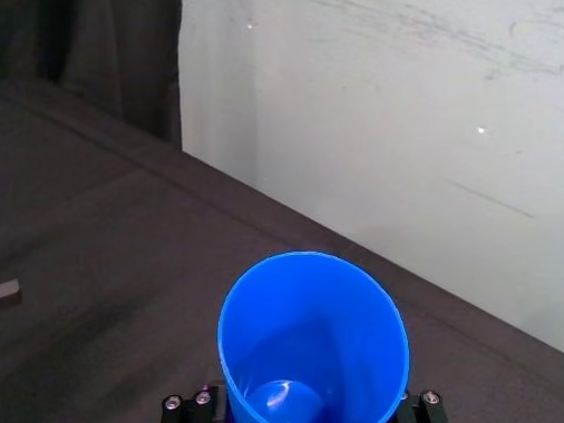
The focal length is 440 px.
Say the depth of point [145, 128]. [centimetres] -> 78.6 cm
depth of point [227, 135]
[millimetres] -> 891 mm
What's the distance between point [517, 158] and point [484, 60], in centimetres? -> 13.3 cm
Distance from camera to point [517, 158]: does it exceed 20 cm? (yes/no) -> Yes
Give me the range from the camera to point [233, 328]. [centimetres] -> 16.1 cm
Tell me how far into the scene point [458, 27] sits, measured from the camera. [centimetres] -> 54.5 cm
